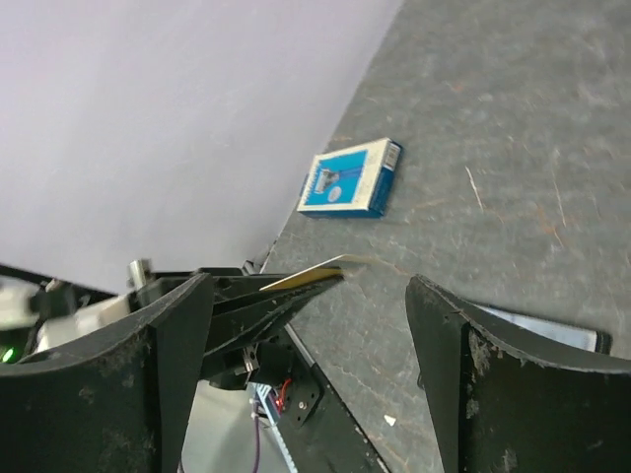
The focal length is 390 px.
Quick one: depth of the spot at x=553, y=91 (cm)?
40.8 cm
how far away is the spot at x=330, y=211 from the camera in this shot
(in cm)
61.7 cm
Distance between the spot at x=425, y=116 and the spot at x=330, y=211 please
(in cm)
19.9 cm
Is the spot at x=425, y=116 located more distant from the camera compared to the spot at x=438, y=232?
yes
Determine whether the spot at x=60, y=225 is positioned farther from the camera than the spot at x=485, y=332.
yes
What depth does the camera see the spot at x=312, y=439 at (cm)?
51.1 cm
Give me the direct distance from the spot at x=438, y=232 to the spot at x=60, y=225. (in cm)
63.9 cm
